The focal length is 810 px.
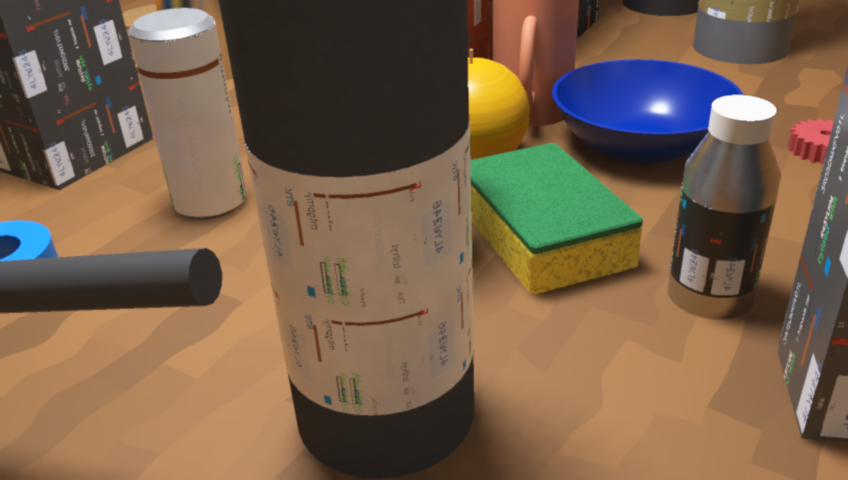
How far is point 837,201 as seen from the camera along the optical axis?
1.126 feet

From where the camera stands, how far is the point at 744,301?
446 mm

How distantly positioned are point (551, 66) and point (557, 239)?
22.6cm

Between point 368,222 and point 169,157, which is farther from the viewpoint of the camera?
point 169,157

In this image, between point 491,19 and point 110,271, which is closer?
point 110,271

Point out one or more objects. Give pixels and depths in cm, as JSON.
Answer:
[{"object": "bowl", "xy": [641, 107], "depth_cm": 66.0}, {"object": "gear", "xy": [810, 139], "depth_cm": 59.2}]

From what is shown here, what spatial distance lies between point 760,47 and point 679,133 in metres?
0.260

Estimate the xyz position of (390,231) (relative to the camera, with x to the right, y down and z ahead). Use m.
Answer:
(-0.012, -0.003, 0.297)

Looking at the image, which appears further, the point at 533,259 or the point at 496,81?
the point at 496,81

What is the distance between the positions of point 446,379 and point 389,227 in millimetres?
88

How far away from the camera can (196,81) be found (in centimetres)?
51.1

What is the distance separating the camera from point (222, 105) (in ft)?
1.749

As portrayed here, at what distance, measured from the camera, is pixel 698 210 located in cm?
42.2

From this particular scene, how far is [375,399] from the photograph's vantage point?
341mm

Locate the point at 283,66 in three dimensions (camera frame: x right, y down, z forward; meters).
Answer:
(-0.046, -0.056, 0.265)

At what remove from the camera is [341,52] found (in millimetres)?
258

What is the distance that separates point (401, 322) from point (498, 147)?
10.93 inches

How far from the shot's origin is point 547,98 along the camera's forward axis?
2.141ft
